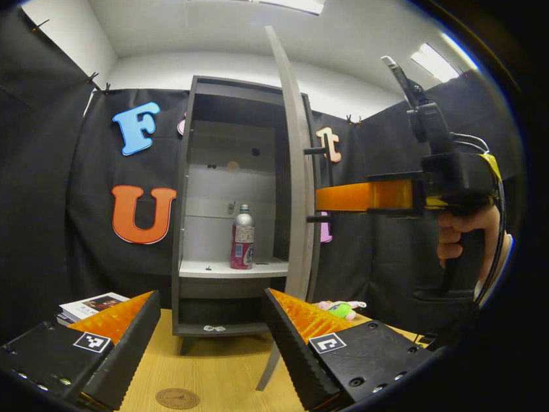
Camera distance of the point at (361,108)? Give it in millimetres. 1761 millimetres
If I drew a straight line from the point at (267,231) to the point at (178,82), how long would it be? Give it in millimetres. 1652 millimetres
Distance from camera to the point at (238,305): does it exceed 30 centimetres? Yes
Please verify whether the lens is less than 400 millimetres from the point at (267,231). No
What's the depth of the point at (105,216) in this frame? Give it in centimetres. 67.5 centimetres
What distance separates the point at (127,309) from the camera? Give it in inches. 3.7 inches
